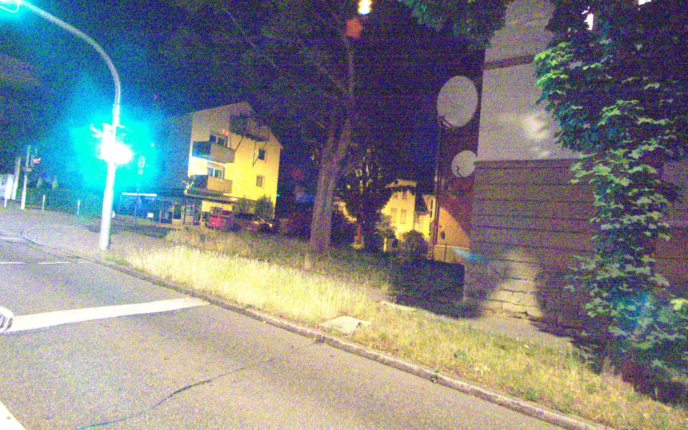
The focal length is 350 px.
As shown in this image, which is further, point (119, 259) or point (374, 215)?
point (374, 215)

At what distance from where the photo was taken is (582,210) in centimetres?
635

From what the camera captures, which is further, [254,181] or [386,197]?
[254,181]

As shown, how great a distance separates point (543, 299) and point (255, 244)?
28.3 ft

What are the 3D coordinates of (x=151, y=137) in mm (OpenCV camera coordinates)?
(-17657, -7686, 32214)

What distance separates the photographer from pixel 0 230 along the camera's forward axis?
437 inches

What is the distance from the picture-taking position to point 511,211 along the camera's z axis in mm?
6944

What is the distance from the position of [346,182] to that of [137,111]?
2524 centimetres

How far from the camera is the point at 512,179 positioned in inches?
275

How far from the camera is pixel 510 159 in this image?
706cm

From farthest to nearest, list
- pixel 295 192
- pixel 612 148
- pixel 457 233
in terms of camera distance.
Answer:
pixel 295 192 > pixel 457 233 > pixel 612 148

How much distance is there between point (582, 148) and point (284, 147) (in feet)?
120

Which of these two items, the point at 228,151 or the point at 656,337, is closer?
the point at 656,337

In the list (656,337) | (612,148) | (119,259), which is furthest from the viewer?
(119,259)

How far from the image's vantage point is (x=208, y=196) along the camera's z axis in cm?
3118

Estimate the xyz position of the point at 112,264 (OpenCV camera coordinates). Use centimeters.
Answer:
(-497, 81, 754)

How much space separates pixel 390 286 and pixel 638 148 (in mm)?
5709

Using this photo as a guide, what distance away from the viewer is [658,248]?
389 cm

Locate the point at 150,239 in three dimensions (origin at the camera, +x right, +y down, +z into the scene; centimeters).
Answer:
(-710, 50, 1287)

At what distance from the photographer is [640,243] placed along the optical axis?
12.5 feet

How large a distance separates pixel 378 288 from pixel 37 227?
501 inches

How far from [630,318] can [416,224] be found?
4043 cm

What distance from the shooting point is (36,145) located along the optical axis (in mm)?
23384
